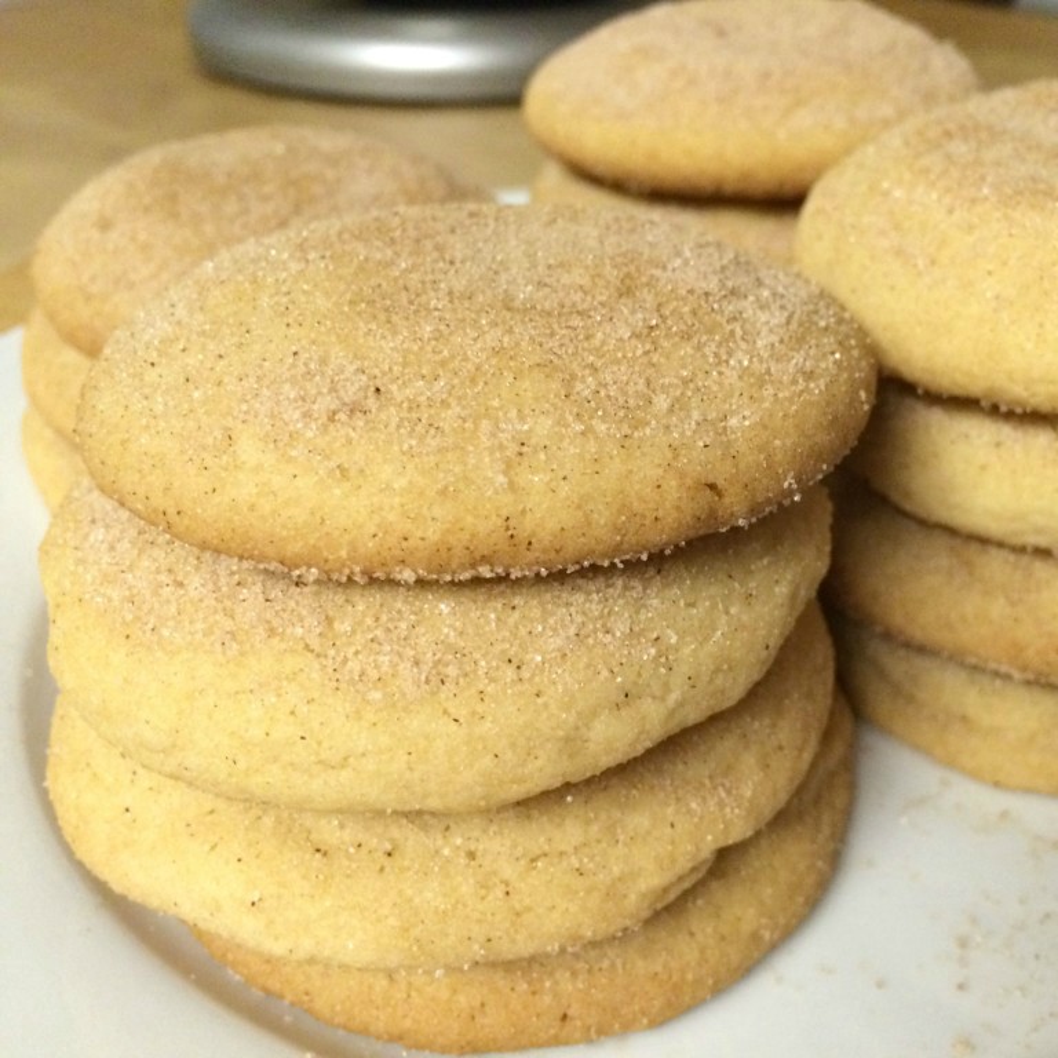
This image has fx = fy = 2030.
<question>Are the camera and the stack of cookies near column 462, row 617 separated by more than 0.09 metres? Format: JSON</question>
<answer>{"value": true}</answer>
